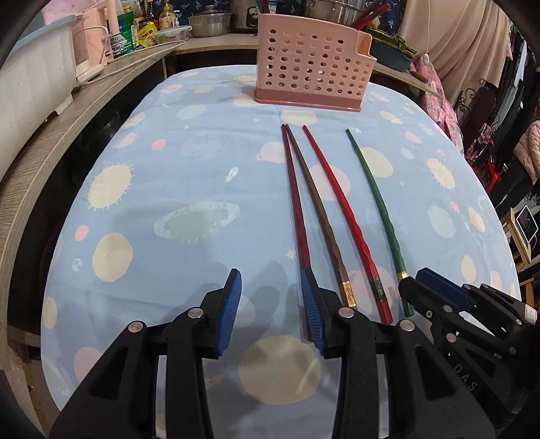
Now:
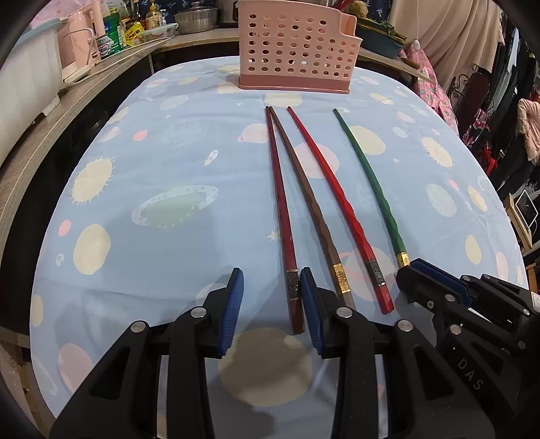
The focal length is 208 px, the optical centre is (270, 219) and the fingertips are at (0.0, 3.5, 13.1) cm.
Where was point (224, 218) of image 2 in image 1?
[244, 236]
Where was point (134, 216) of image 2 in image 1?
[157, 228]
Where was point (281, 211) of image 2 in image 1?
[299, 232]
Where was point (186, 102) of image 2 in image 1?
[204, 113]
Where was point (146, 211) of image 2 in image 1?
[170, 224]
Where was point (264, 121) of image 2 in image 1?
[281, 140]
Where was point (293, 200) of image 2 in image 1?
[308, 221]
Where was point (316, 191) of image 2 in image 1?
[329, 213]
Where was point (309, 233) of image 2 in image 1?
[322, 253]
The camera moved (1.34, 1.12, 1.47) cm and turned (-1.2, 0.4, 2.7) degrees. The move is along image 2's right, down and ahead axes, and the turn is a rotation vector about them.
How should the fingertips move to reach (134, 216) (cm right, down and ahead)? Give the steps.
Same point in image 1: (157, 228)
Lens distortion: too large to triangulate
Depth by eye ≈ 14.4 cm
Right of the camera ≈ -11.1 cm
Down from the camera ≈ -0.2 cm
From the fingertips = (right, down, depth) - fingertips = (-11.1, -0.2, 14.4) - (0.0, 3.5, 13.1) = (-11.1, -3.7, 1.3) cm
Would closing now pinch that exact spot? no
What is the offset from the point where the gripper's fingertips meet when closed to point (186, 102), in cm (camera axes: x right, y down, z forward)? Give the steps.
Same point in image 1: (204, 113)
Lens distortion: too large to triangulate
Depth by eye ≈ 24.1 cm
Right of the camera ≈ -11.8 cm
Down from the camera ≈ -16.4 cm
From the fingertips = (right, down, depth) - fingertips = (-11.8, -16.4, 24.1) - (0.0, 3.5, 13.1) = (-11.8, -19.9, 11.0) cm
Would closing now pinch that exact spot? no
